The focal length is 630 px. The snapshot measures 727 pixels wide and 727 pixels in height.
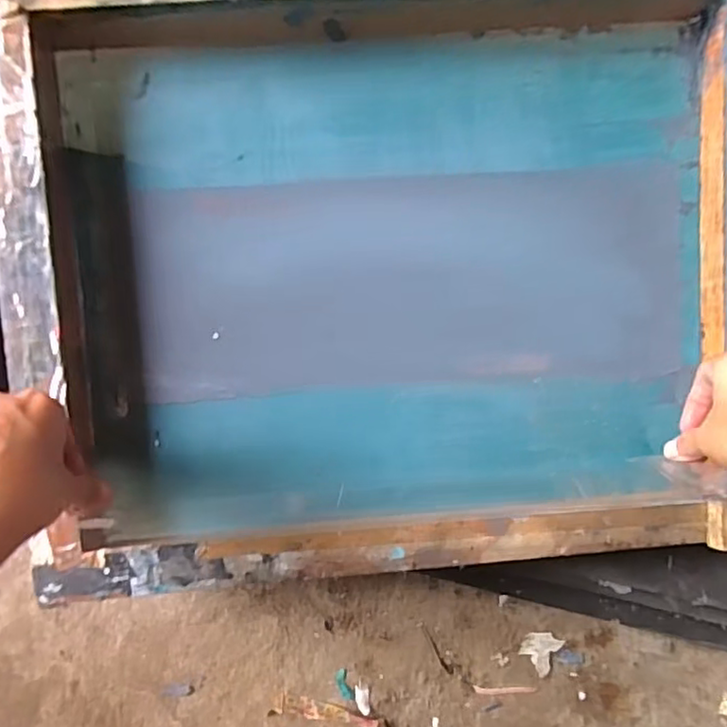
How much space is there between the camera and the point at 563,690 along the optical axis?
1.510ft

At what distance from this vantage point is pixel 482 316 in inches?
16.83

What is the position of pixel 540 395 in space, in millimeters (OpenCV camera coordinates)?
(117, 27, 423)

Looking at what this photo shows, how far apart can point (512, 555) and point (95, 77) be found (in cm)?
38.7

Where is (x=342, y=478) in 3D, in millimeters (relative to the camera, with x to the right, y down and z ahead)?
(-14, 80, 406)

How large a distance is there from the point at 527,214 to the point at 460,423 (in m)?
0.137

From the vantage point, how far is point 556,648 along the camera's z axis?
1.515 feet

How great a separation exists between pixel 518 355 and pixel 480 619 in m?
0.204

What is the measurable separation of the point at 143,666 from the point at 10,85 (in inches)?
15.09

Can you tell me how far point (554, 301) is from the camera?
1.398 feet

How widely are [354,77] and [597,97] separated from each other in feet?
0.508

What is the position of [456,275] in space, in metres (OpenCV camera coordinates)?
(0.060, -0.049, 0.429)

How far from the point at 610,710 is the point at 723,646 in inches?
3.91

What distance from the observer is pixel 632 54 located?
0.449m

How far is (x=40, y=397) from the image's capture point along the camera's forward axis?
0.303 meters

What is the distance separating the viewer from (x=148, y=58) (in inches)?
16.96

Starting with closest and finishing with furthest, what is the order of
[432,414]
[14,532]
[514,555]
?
1. [14,532]
2. [514,555]
3. [432,414]

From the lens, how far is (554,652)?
463mm

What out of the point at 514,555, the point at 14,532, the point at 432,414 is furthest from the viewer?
the point at 432,414

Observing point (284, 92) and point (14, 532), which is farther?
point (284, 92)

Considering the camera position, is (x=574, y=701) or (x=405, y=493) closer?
(x=405, y=493)

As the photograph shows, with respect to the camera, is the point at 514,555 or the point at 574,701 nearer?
the point at 514,555

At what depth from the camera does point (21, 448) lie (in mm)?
268
